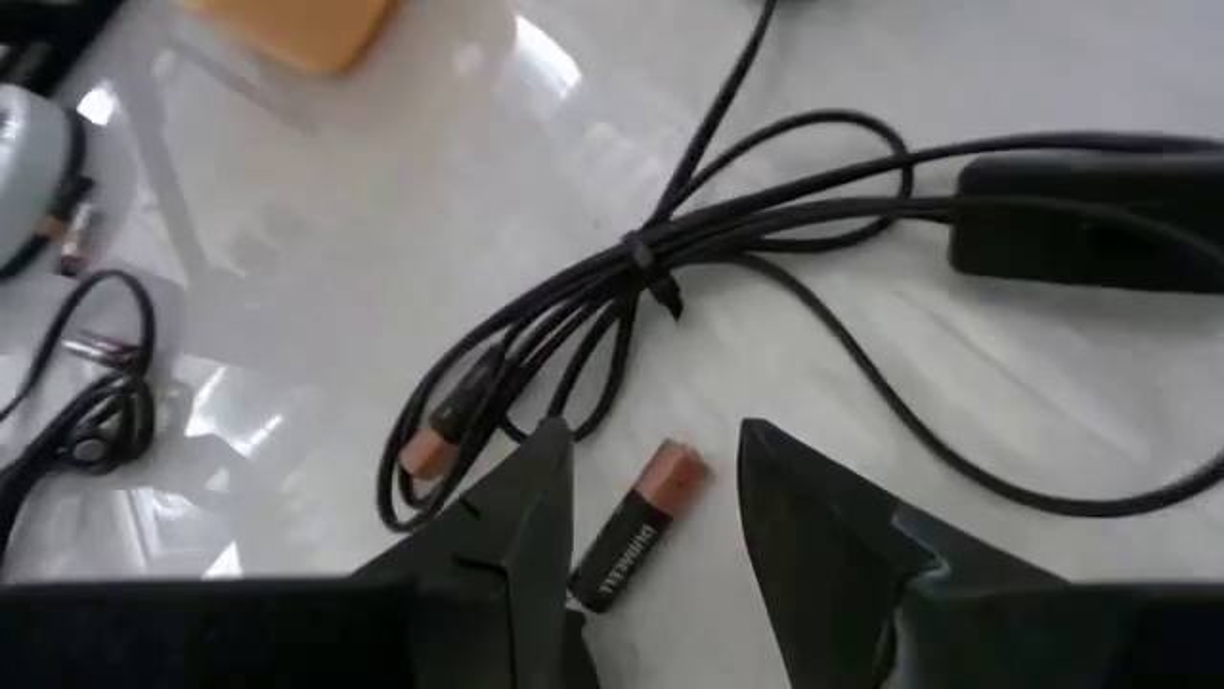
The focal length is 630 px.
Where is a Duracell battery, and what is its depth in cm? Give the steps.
Pixel: (635, 536)
Endpoints: (585, 607), (693, 449)
Apparent span = √((693 − 585)² + (607 − 449)²) = 191 px
Real span ≈ 5.2 cm
Distance from the camera = focal length × real span ÷ apparent span = 630 × 5.2 ÷ 191 = 17.2 cm
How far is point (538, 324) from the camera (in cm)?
19.7
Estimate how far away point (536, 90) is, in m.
0.244
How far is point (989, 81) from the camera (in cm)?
16.9
